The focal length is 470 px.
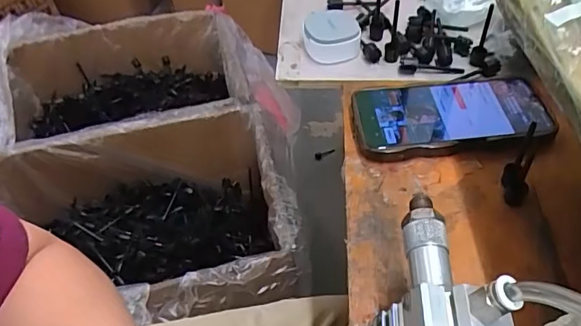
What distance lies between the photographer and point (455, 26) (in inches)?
18.95

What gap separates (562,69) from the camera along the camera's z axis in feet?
0.76

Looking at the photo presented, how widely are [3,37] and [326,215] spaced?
2.973 ft

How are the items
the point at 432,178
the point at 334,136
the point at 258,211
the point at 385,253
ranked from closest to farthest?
the point at 385,253, the point at 432,178, the point at 258,211, the point at 334,136

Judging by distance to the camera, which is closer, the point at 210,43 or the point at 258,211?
the point at 258,211

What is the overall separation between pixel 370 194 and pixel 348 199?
17 mm

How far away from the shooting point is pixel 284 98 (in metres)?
1.06

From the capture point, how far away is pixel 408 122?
38.2 cm

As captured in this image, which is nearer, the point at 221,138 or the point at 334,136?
the point at 221,138

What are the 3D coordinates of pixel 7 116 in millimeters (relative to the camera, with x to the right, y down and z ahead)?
(-444, -73, 823)

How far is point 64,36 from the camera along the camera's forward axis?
104.5cm

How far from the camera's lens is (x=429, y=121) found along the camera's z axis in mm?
383

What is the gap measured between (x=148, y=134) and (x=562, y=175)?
648 mm

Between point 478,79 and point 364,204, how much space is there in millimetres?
173

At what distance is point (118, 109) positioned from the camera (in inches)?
40.08

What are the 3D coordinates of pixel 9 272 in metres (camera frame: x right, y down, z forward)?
(-0.156, 0.062, 0.288)

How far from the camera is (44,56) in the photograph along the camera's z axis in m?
1.06

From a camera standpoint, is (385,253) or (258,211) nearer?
(385,253)

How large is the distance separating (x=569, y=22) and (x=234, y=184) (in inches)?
28.67

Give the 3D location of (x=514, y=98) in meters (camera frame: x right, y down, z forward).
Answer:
(0.200, -0.058, 0.400)

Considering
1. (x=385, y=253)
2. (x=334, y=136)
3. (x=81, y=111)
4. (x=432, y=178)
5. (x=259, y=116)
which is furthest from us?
(x=334, y=136)

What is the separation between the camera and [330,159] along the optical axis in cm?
132.9

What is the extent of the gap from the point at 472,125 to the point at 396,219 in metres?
0.12
